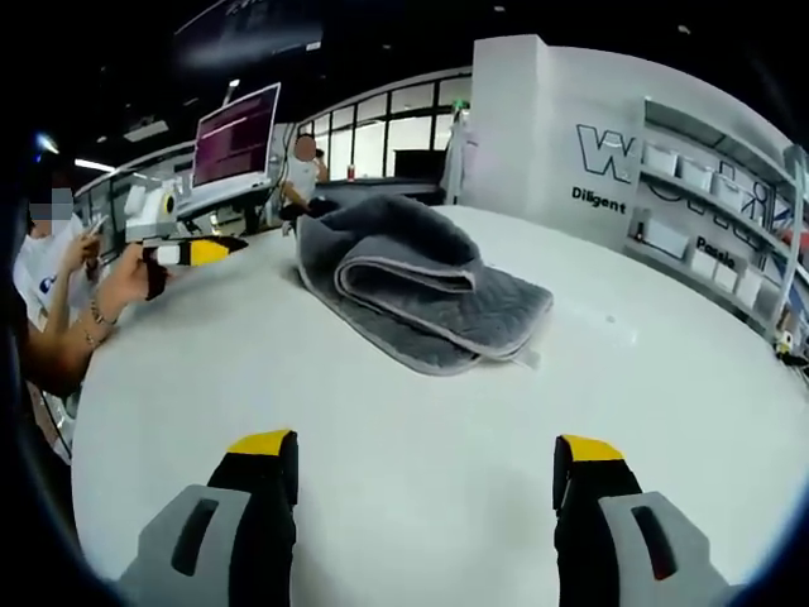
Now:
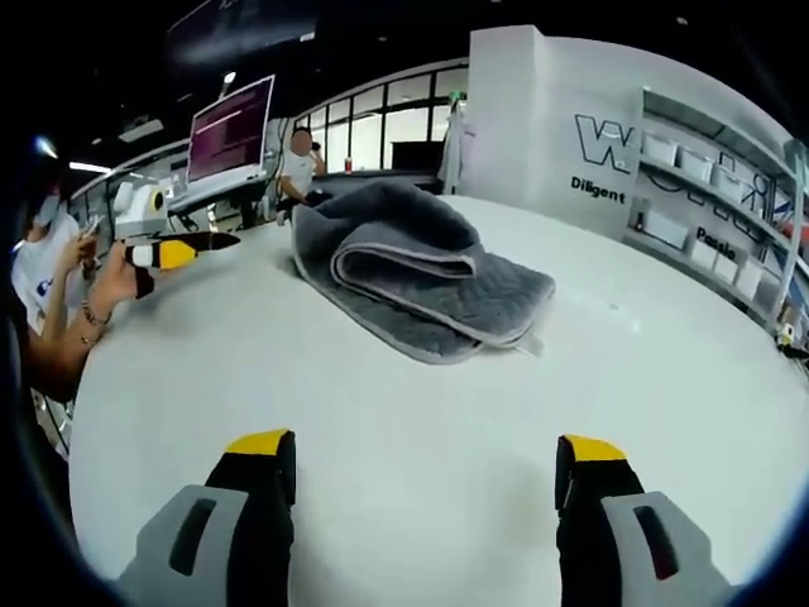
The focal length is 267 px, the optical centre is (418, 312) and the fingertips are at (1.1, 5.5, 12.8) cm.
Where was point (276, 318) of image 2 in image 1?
[281, 326]
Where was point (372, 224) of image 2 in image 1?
[375, 237]
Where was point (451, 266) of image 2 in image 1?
[452, 280]
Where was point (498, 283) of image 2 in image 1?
[498, 297]
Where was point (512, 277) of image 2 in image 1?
[511, 291]
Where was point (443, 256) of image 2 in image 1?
[444, 271]
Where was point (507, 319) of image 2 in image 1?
[506, 332]
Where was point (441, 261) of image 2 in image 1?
[442, 275]
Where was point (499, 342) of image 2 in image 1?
[497, 354]
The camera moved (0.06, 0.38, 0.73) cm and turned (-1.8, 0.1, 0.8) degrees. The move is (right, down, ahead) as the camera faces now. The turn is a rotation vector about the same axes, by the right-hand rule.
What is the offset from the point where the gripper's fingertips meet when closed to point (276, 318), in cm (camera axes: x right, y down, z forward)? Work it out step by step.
In image 1: (281, 326)
Lens distortion: small
Without the rotation = (281, 326) rotated by (1.8, -0.1, -0.8) degrees = (281, 320)
Parallax in x = 281 - 276 = 5 px, too small to triangulate
Depth by eye ≈ 23.1 cm
Right of the camera ≈ -13.7 cm
Down from the camera ≈ 0.5 cm
Offset = (right, down, depth) - fingertips = (-13.7, 0.5, 23.1) - (1.1, 5.5, 12.8) = (-14.8, -5.0, 10.3) cm
Would closing now pinch that exact spot? no
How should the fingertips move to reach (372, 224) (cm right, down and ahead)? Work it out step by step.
In image 1: (375, 237)
Lens distortion: small
Without the rotation = (375, 237) rotated by (1.8, -0.1, -0.8) degrees = (373, 228)
Parallax in y = 228 - 224 = 4 px, too small to triangulate
Depth by eye ≈ 27.7 cm
Right of the camera ≈ -5.1 cm
Down from the camera ≈ -9.7 cm
Offset = (right, down, depth) - fingertips = (-5.1, -9.7, 27.7) - (1.1, 5.5, 12.8) = (-6.2, -15.2, 14.9) cm
Would closing now pinch that exact spot? no
